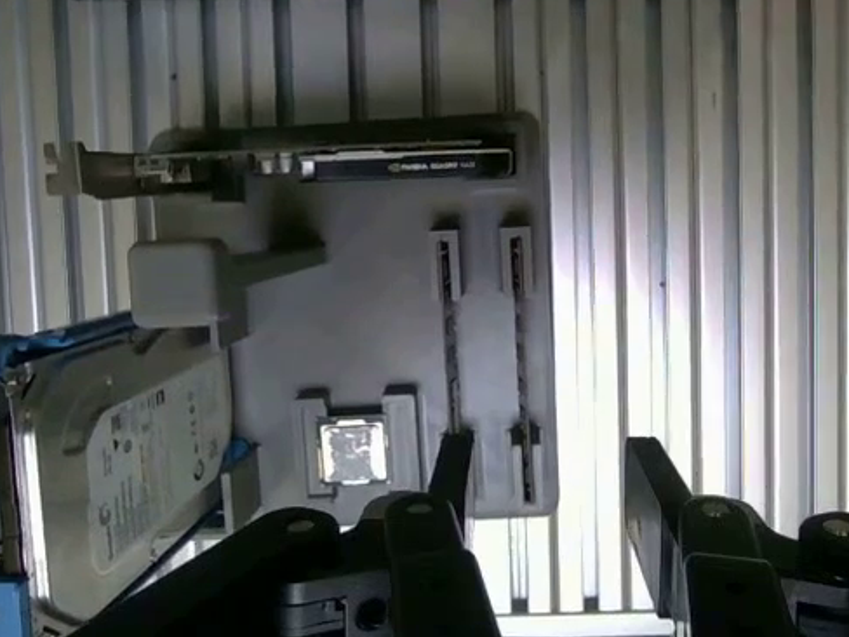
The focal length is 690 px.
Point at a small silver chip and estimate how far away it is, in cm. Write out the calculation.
Pixel: (354, 442)
Endpoints: (351, 417), (354, 483)
Span in the image = √((354 − 351)² + (483 − 417)²) = 66 px
Physical span ≈ 3.5 cm
Depth = focal length × physical span / span in the image = 690 × 3.5 / 66 = 36.6 cm
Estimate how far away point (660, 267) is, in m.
0.368
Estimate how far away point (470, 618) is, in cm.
7.8
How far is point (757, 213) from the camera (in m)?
0.366
